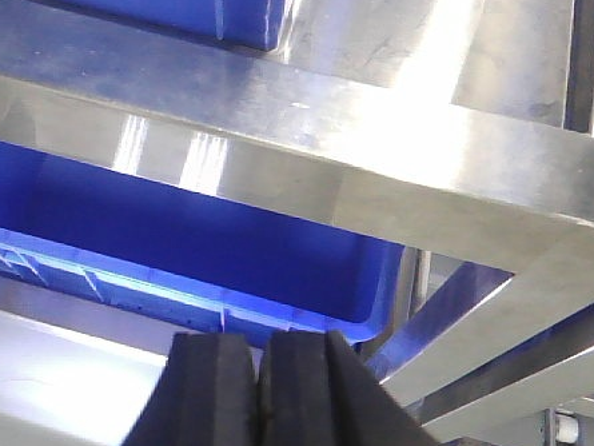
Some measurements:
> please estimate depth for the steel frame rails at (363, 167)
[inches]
Looks like 9.7 inches.
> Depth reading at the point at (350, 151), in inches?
Looks like 9.7 inches.
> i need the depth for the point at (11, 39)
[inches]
Around 10.0 inches.
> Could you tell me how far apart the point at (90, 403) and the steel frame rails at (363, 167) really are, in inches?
About 35.7 inches.
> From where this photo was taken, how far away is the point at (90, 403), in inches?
Estimated at 40.5 inches.
